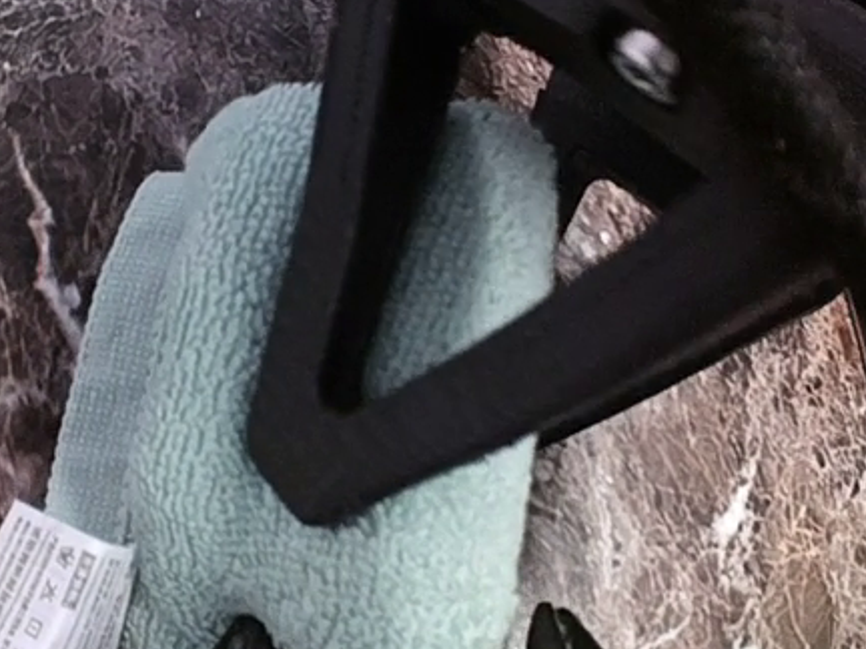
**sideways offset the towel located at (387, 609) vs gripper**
left: 0.3cm

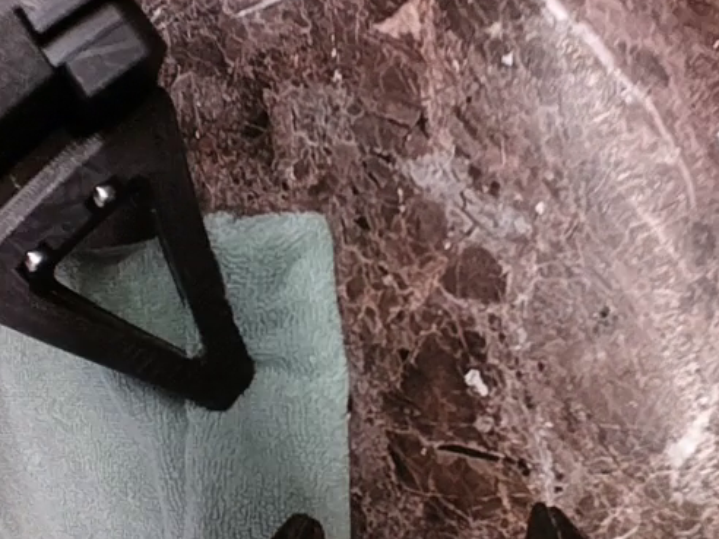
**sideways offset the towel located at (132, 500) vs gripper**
left: 9.4cm

